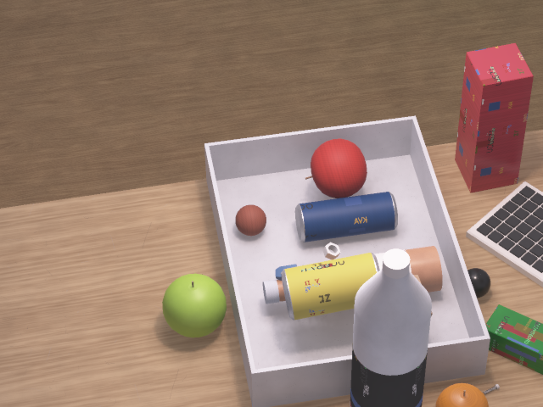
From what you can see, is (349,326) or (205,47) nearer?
(349,326)

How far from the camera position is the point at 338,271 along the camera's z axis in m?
2.022

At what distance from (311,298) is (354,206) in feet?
0.668

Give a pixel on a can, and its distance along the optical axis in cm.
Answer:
[346, 216], 216.8 cm

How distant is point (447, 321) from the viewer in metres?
2.104

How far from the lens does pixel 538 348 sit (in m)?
2.029

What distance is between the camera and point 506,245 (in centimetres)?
217.4

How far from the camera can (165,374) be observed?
2.056m

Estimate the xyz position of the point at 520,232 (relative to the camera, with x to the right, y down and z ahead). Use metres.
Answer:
(0.339, 0.040, 2.193)

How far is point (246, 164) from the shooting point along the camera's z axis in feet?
7.431

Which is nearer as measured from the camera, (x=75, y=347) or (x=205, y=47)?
(x=75, y=347)

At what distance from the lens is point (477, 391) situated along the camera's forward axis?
1.964 metres

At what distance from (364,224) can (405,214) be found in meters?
0.085

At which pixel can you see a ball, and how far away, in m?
(479, 281), 2.107 m

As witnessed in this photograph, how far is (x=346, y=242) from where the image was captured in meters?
2.198

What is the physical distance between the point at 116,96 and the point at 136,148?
0.536 ft

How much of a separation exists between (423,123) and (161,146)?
1.786 ft

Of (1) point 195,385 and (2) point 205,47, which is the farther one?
(2) point 205,47

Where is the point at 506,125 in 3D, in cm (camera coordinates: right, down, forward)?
(31.7, -10.6, 217.5)
